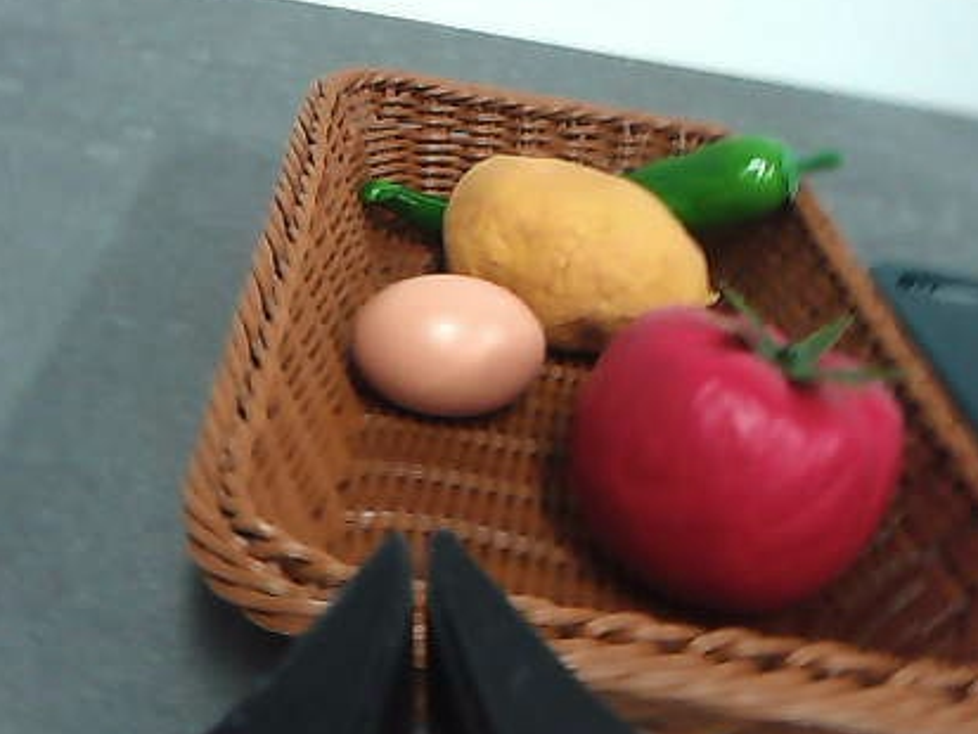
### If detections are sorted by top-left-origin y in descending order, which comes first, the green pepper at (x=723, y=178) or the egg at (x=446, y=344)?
the egg

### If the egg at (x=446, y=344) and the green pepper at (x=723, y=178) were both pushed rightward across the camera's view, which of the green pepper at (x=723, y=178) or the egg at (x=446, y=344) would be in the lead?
the green pepper

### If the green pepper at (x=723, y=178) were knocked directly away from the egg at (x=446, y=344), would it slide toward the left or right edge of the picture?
right

